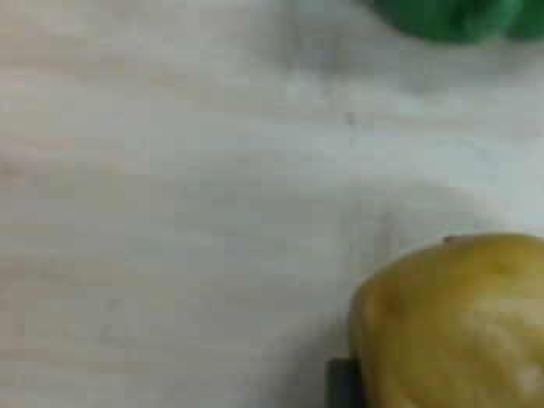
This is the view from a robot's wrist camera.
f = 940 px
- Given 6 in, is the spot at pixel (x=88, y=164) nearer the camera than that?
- No.
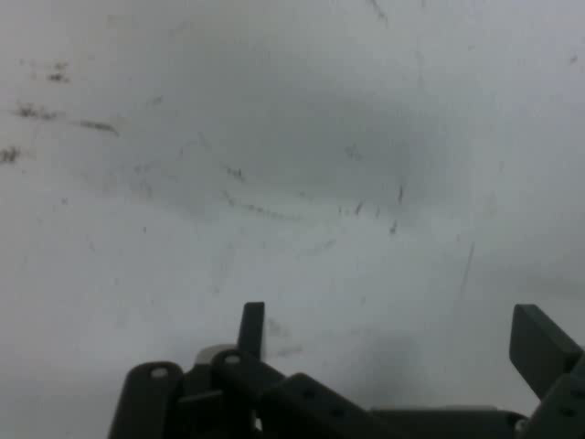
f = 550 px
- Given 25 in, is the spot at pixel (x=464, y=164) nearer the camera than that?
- Yes.
